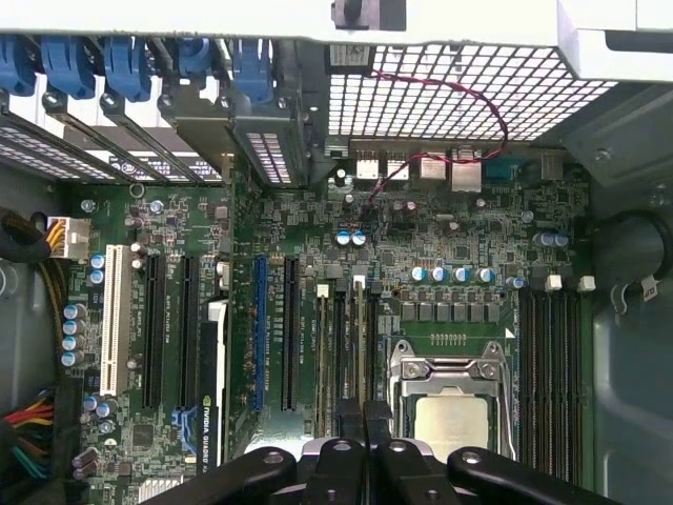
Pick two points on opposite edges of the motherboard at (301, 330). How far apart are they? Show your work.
Physical size ≈ 31.1 cm
Opposite edges: (76, 339), (588, 319)
Size in the image = √((588 − 76)² + (339 − 319)²) = 512 px
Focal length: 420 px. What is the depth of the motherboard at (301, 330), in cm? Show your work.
Distance = focal length × physical size ÷ size in the image = 420 × 31.1 ÷ 512 = 25.5 cm
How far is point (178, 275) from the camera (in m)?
0.25
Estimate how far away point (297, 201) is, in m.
0.26
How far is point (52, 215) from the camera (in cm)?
24.1
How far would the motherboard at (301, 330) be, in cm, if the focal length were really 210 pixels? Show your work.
Distance = focal length × physical size ÷ size in the image = 210 × 31.1 ÷ 512 = 12.8 cm
